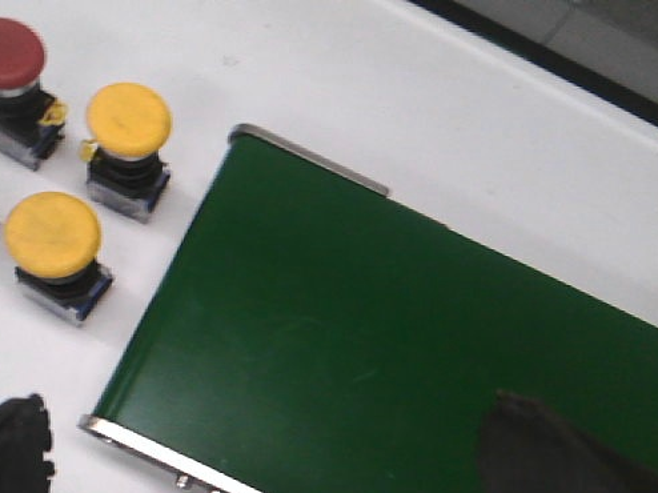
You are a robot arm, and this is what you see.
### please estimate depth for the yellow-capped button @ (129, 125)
About 296 millimetres.

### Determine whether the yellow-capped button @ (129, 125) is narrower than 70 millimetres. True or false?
True.

